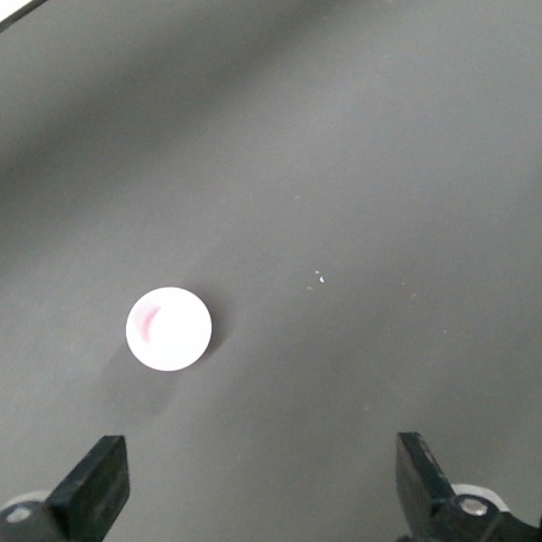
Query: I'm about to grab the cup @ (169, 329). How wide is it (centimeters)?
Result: Around 7.8cm
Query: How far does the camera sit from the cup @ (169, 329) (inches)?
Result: Around 19.6in
